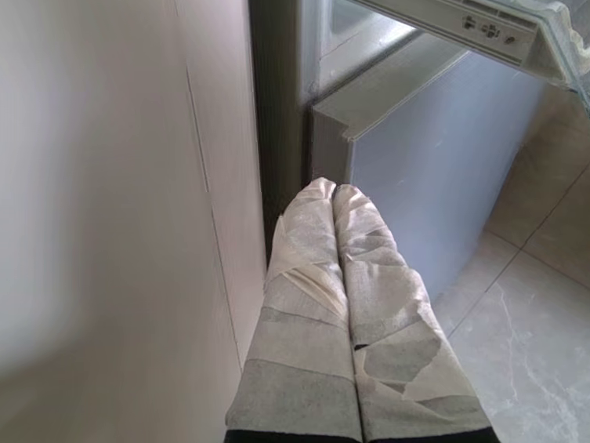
1. What's the depth of point <239, 279> in this frame (m)?
0.600 m.
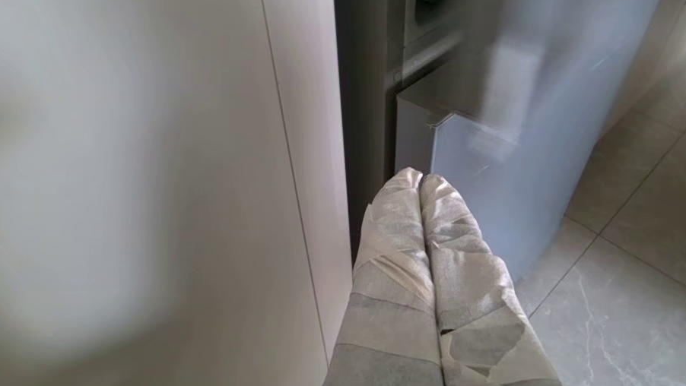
2. What's the depth of point <563, 360> in this frame (m)?
1.092 m.
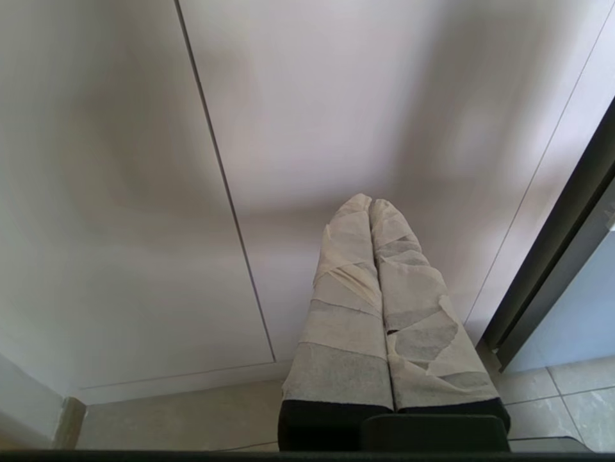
3. What's the depth of point <228, 172> in this frame (m)?
0.546 m.
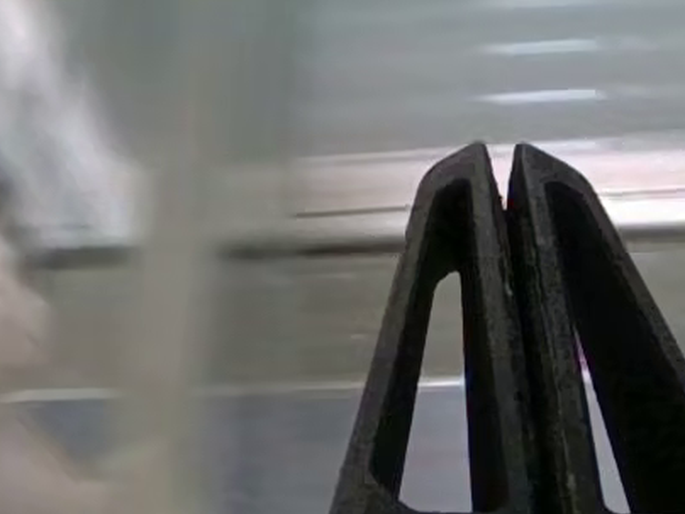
4. What's the depth of point <512, 9> in this frame (m)?
0.448 m.
